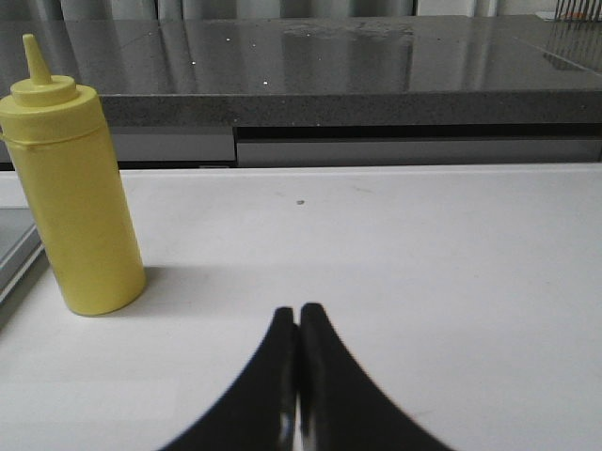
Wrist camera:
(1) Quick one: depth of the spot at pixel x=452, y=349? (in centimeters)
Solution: Its depth is about 31.9 cm.
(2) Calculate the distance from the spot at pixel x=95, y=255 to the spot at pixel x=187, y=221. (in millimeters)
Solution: Straight line: 154 mm.
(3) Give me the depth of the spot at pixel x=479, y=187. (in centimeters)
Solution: The spot at pixel x=479, y=187 sits about 52.8 cm away.
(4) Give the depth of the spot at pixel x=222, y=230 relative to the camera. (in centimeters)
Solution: Approximately 46.2 cm.
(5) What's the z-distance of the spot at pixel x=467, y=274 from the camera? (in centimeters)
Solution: Its depth is about 39.1 cm.
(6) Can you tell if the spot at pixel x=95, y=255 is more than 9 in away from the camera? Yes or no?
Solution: Yes
